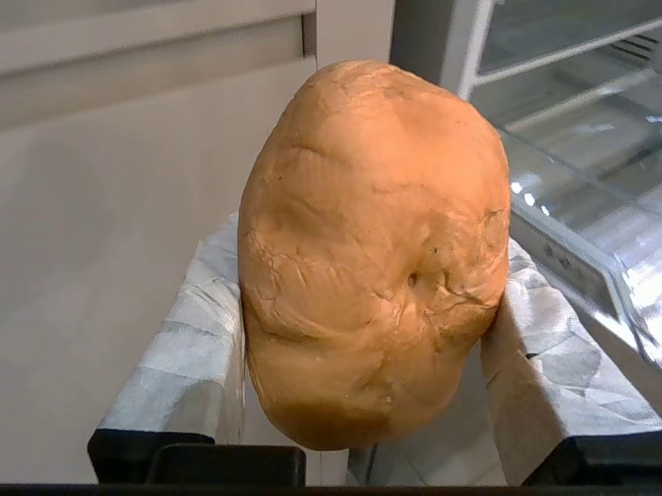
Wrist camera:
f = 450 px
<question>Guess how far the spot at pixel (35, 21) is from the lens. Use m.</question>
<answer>0.211 m</answer>
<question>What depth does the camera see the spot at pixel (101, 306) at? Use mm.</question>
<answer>311 mm</answer>
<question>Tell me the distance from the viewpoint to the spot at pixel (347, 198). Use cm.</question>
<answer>9.6 cm</answer>
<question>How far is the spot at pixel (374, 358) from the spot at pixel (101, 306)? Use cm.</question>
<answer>26.6 cm</answer>
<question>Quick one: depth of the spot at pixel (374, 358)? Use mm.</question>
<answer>108 mm</answer>
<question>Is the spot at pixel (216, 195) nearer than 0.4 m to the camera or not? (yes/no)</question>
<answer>yes</answer>
